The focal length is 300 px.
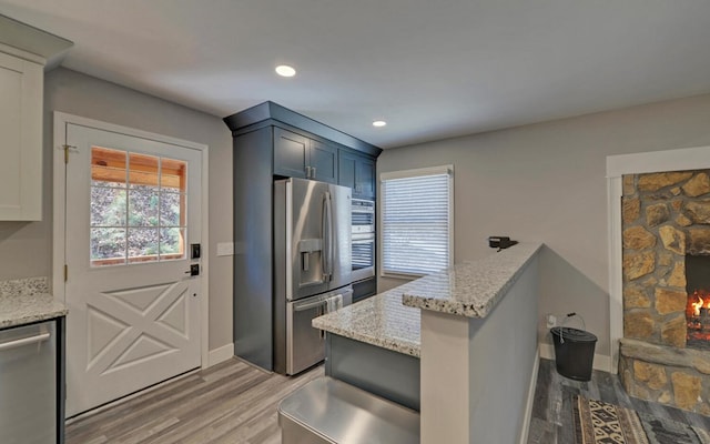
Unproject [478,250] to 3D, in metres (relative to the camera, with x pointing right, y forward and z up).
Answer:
(1.46, 3.51, -0.33)

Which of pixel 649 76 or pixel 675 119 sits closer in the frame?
pixel 649 76

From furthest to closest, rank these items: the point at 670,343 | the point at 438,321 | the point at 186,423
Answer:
the point at 670,343 > the point at 186,423 > the point at 438,321

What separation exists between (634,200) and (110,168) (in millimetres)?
4501

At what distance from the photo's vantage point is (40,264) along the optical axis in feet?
6.52

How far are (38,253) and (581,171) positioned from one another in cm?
453

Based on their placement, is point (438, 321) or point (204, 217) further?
point (204, 217)

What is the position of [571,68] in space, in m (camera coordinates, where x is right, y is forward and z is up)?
(1.51, 2.06, 1.07)

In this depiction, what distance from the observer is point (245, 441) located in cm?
190

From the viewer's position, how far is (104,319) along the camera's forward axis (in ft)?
7.39

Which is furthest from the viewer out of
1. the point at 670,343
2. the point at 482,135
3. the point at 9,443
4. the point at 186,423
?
the point at 482,135

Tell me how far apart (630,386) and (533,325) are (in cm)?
90

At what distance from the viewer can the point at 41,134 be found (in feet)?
5.79

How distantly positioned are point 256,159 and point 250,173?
0.17m

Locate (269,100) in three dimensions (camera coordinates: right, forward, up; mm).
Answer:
(-747, 2574, 1055)

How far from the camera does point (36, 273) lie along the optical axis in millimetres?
1967

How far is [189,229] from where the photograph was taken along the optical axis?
2738mm

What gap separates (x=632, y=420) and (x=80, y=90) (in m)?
4.64

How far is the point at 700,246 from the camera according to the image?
8.34 ft

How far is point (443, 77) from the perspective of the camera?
219cm

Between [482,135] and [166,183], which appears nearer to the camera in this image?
[166,183]

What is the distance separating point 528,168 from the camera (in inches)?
127

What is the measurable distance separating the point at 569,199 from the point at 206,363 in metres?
3.93
